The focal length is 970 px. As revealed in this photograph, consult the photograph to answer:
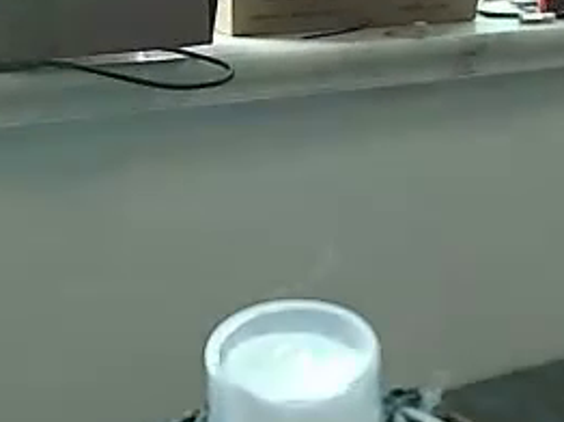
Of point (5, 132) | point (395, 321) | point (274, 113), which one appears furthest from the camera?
point (395, 321)

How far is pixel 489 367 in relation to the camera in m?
0.736

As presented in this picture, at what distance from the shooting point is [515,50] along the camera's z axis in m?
0.653

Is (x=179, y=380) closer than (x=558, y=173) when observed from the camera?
Yes

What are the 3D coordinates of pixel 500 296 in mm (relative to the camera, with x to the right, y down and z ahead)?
(163, 63, 722)

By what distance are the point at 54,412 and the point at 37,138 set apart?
0.551 ft

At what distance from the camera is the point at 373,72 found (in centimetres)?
61.0

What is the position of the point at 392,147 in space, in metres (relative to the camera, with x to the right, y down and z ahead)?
(0.073, -0.041, 0.641)

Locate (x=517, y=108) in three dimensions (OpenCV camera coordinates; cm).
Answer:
(16.2, -7.0, 67.9)

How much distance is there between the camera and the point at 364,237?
65.1cm

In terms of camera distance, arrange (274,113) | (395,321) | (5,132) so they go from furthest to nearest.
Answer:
(395,321) → (274,113) → (5,132)

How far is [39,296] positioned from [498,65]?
33.1 cm

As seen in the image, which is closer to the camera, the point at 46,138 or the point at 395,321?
the point at 46,138

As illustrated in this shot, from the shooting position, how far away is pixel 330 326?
0.418 feet

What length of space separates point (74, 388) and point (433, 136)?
0.936ft

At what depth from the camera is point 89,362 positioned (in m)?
0.582

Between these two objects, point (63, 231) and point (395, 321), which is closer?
point (63, 231)

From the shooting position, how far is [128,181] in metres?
0.562

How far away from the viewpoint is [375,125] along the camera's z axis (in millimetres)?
630

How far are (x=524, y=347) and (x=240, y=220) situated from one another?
0.904ft

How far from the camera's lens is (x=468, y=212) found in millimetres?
686

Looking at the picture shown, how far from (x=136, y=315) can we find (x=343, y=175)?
0.160 m

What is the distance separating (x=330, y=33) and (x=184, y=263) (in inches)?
6.87
